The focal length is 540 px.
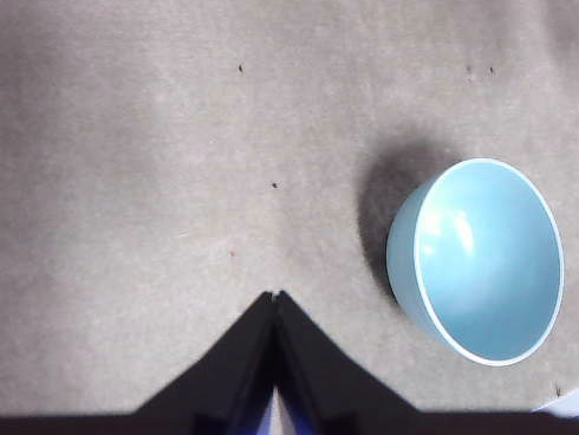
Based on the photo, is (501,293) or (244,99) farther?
(501,293)

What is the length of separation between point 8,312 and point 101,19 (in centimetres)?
15.8

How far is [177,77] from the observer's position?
302 mm

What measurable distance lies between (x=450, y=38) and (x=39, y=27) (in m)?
0.289

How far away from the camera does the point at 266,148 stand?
1.061 ft

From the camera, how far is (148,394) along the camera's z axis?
0.902 feet

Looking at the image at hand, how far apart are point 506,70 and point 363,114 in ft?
0.497

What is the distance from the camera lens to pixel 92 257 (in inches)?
10.59

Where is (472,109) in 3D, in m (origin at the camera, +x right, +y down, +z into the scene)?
(0.138, -0.082, 0.411)

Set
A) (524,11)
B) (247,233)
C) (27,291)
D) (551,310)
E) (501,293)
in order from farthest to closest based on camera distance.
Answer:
1. (524,11)
2. (501,293)
3. (551,310)
4. (247,233)
5. (27,291)

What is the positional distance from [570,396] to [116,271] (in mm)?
355

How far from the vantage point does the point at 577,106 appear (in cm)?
47.1

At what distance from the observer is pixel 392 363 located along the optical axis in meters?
0.350

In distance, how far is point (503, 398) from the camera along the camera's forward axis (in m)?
0.391

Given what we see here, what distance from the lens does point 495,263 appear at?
0.376 meters

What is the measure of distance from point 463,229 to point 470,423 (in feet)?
1.144

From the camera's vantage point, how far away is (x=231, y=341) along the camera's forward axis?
0.103 metres

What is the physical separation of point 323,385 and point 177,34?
26.4 centimetres

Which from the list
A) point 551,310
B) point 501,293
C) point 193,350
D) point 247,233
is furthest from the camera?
point 501,293

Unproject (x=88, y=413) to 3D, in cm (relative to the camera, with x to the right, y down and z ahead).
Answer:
(-9.7, 9.4, 26.0)

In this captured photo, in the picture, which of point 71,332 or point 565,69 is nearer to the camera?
point 71,332

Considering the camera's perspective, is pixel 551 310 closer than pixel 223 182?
No

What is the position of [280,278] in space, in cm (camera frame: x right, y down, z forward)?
(-0.5, 3.6, 31.8)
